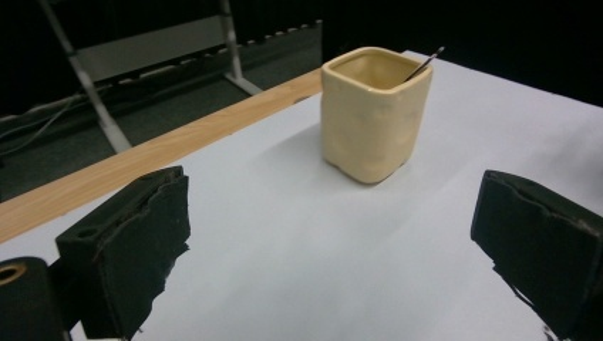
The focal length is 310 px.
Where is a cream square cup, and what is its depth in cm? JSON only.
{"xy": [371, 103], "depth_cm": 25.7}
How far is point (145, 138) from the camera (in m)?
1.505
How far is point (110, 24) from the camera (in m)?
1.599
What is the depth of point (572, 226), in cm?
6.3
